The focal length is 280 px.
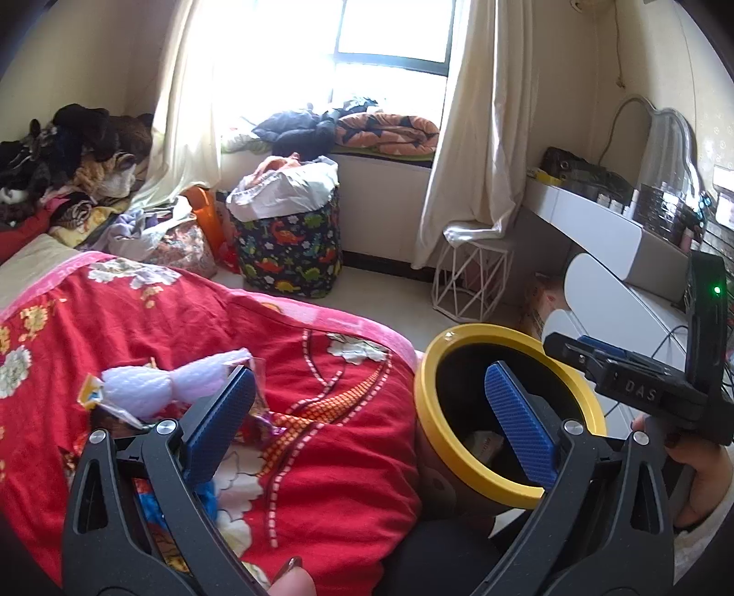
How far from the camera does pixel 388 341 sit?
0.403 metres

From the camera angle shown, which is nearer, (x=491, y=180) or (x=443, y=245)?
(x=491, y=180)

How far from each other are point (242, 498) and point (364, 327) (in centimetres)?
28.8

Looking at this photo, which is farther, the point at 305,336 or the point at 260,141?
the point at 260,141

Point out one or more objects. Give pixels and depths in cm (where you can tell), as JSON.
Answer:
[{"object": "trash bin", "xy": [427, 394], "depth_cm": 25.2}, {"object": "soft dinosaur-print basket", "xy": [289, 248], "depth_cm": 115.1}, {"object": "pale lilac wrapper", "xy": [152, 390], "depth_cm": 17.4}, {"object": "white wire-frame stool", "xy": [473, 284]}, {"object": "quilt", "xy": [321, 459], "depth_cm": 21.4}]

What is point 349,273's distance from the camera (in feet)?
5.154

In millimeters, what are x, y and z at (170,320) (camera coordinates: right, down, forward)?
(-266, 39, 316)

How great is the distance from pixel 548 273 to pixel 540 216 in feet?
1.800

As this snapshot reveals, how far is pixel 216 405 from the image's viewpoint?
3.27 inches

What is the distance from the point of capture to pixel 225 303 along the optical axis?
370mm

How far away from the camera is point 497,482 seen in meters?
0.174

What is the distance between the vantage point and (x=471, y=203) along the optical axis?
1226 mm

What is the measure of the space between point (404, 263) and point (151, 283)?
52.81 inches

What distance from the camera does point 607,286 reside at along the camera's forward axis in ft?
1.682

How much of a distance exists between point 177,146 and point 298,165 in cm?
83.3

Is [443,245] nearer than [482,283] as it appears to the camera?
No

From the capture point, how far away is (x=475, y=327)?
0.377 meters

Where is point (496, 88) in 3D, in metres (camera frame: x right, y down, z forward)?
(0.535, -0.839, 0.849)
